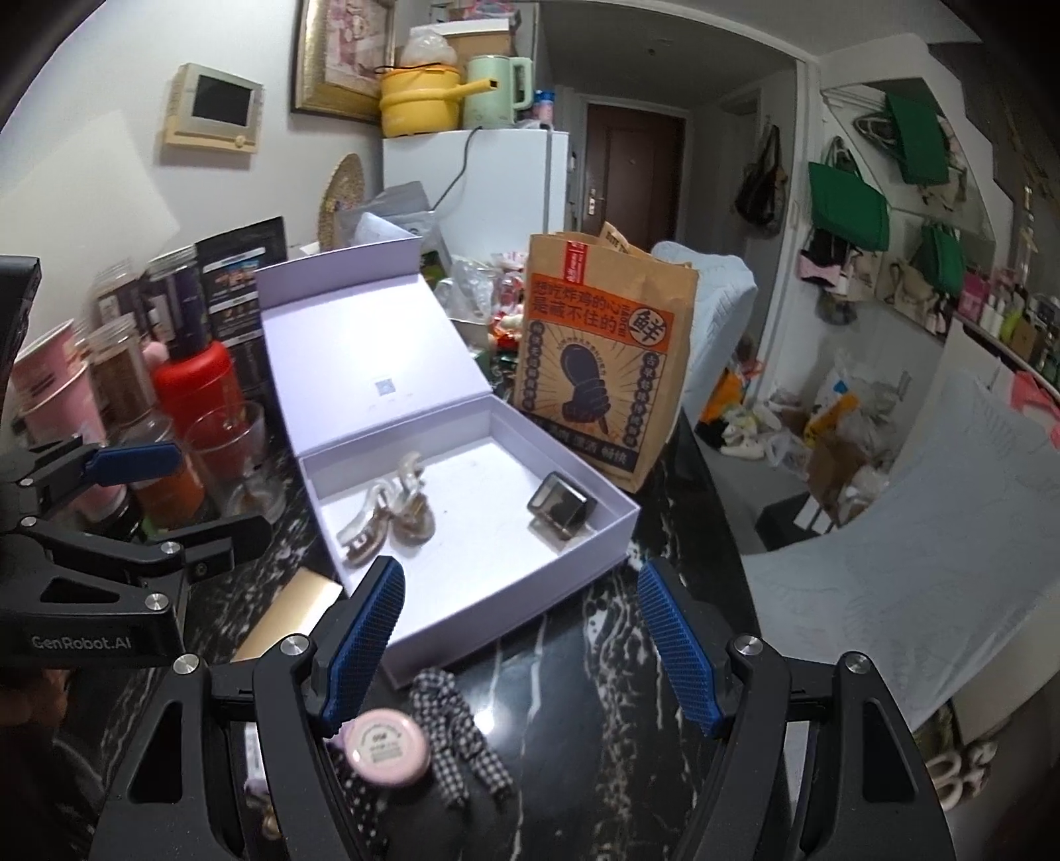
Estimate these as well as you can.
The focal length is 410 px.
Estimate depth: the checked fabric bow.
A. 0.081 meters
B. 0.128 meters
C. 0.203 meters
C
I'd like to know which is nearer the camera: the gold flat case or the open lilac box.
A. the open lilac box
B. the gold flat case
B
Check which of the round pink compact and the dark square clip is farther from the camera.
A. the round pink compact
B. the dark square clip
B
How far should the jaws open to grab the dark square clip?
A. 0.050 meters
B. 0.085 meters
A
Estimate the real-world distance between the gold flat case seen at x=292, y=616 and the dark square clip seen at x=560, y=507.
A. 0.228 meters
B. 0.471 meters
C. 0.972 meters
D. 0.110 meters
A
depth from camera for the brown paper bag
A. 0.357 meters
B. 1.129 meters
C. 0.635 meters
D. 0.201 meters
A
